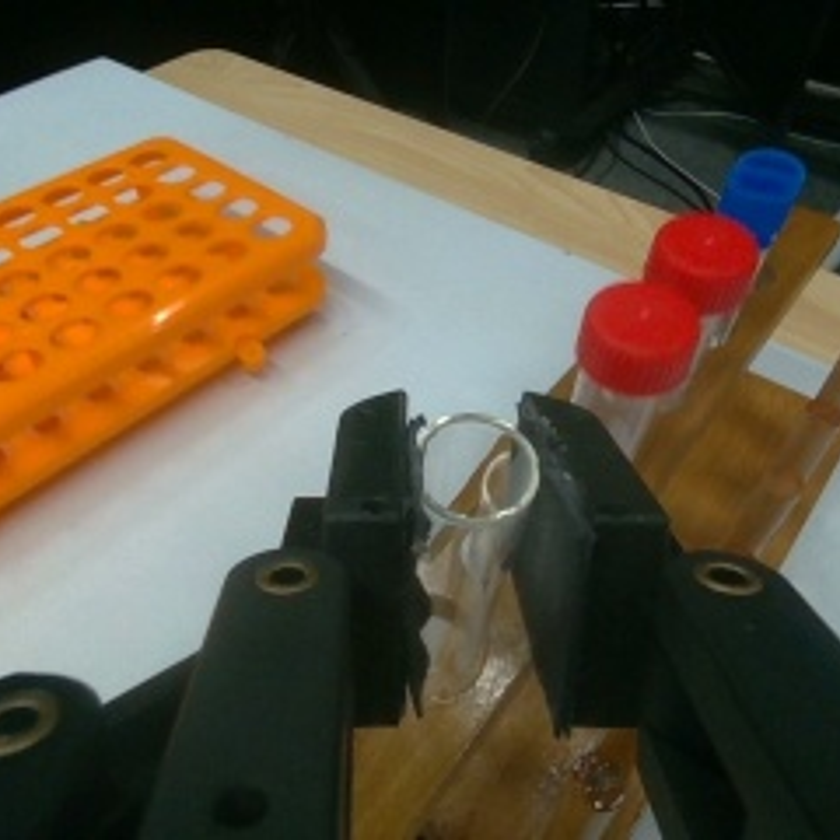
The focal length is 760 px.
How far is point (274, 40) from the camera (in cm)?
151.0
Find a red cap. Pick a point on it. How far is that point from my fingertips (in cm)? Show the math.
Where the fingertips would meet: at (447, 463), depth ≈ 11.2 cm
Red cap: at (638, 330), depth ≈ 13.4 cm
Ahead = object depth − fingertip depth = 13.4 − 11.2 = 2.2 cm
Right of the fingertips ≈ 3.6 cm
Down from the fingertips ≈ -2.2 cm
Distance = √(ahead² + right² + down²) = √(2.2² + 3.6² + (-2.2)²) = 4.8 cm
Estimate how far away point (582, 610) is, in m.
0.076
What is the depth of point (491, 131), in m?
1.615
